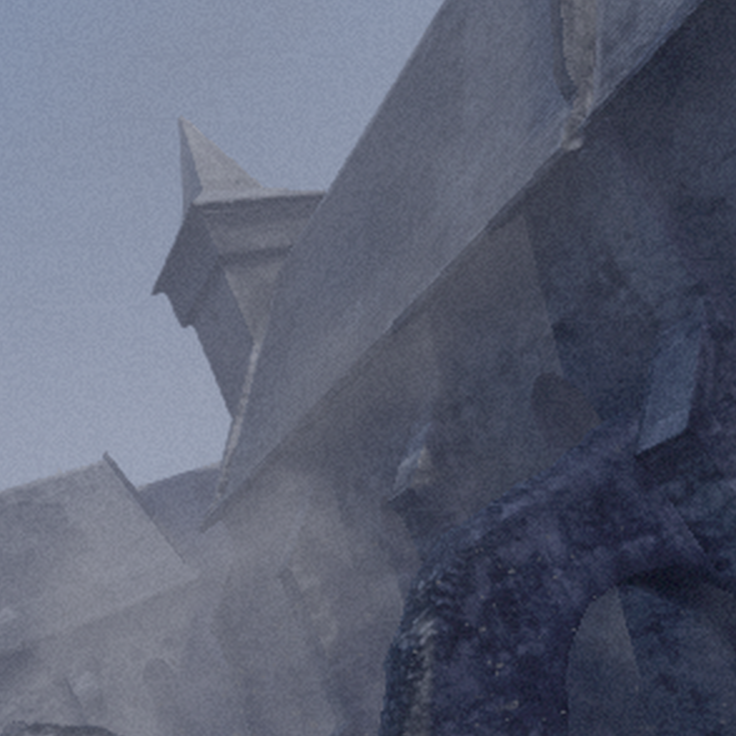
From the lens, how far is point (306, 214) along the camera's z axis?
78.2ft

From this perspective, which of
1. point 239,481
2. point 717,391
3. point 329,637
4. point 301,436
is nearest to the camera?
point 717,391

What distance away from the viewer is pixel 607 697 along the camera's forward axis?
1052 cm

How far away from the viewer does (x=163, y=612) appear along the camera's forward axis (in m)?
25.4

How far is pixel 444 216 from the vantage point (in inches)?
461

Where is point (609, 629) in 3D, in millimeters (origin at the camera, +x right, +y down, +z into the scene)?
(2958, 3251, 10246)

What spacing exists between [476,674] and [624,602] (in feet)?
12.6

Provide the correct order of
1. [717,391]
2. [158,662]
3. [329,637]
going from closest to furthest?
1. [717,391]
2. [329,637]
3. [158,662]

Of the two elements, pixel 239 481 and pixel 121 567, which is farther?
pixel 121 567

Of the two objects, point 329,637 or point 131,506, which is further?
point 131,506

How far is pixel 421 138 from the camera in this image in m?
14.1

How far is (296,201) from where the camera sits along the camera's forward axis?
78.2 ft

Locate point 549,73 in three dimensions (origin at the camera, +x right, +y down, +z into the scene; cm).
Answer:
(217, -360, 1002)

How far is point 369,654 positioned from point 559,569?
24.6 ft

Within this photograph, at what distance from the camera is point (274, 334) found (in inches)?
798

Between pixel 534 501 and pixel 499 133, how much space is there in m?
5.32

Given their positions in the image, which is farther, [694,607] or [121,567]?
[121,567]

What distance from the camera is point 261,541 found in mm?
17725

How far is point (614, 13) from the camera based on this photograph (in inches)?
382

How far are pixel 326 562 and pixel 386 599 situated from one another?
130cm

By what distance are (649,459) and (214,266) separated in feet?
53.5

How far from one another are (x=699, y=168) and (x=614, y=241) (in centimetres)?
108

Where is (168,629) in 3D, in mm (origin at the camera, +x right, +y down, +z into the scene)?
(-6458, 8360, 25192)
